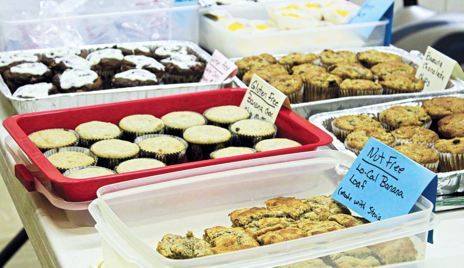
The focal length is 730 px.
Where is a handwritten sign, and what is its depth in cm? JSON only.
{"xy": [263, 100], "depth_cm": 103.7}
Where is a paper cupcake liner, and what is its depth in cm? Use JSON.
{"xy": [72, 150], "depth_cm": 93.4}
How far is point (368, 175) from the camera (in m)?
0.767
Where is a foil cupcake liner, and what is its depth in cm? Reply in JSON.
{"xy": [163, 156], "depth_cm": 93.3}
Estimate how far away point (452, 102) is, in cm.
108.0
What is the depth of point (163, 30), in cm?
137.3
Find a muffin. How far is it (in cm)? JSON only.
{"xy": [404, 117], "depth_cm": 104.9}
